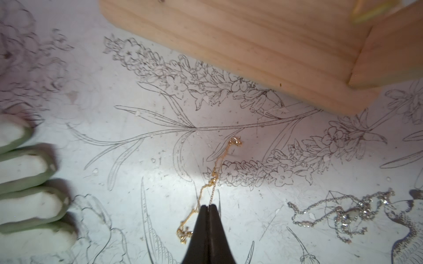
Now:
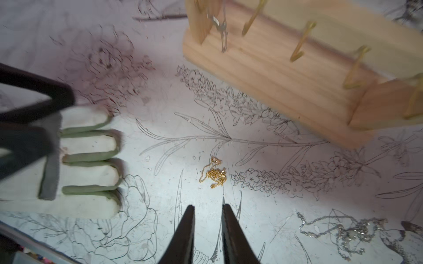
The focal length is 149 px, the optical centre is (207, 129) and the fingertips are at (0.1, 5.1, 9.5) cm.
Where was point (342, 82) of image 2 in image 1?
[338, 19]
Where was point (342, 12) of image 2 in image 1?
out of view
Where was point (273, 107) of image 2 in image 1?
[245, 76]
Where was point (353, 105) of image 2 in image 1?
[353, 53]
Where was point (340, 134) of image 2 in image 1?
[337, 99]
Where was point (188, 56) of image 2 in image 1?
[114, 19]
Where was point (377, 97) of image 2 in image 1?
[389, 35]
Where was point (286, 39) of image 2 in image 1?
out of view
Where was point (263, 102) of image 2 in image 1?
[231, 71]
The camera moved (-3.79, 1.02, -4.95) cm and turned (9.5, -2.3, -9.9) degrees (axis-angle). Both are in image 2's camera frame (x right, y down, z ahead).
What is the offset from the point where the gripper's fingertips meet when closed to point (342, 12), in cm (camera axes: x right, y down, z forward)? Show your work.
In image 1: out of view, so can't triangulate
Depth: about 10.2 cm
Right of the camera: about 9.3 cm
Down from the camera: about -7.5 cm
Offset = (right, down, depth) - fingertips = (9.3, -7.5, 10.2) - (0.1, 5.1, 9.5) = (9.2, -12.6, 0.7) cm
Between the fingers? no
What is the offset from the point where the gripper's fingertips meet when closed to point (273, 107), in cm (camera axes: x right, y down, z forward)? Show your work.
In image 1: (245, 76)
Lens distortion: small
Without the rotation = (245, 76) rotated by (-9.5, 2.3, 9.9) degrees = (256, 109)
Parallax in x = 256 - 273 = -17 px
Pixels from centre = 256 - 207 = 49 px
Depth = (focal length * move right - pixels from centre * move ahead) / parallax = (149 * (-3.79) - 49 * (-4.95)) / (-17) = (-564.71 - (-242.55)) / (-17) = -322.16 / (-17) = 19.0 cm
Right of the camera: about 8.3 cm
Down from the camera: about -2.6 cm
Offset = (right, down, depth) - fingertips = (8.3, -2.6, 19.0) - (0.1, 5.1, 9.5) = (8.2, -7.7, 9.5) cm
Between the fingers? no
